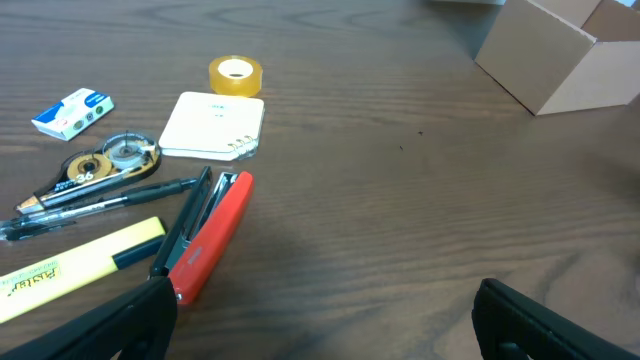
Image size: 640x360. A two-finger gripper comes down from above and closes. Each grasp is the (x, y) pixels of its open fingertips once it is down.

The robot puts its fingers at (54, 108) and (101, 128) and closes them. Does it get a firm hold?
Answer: Yes

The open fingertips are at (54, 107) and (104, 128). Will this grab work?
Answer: Yes

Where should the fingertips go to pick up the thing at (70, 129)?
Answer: [[50, 101], [102, 139]]

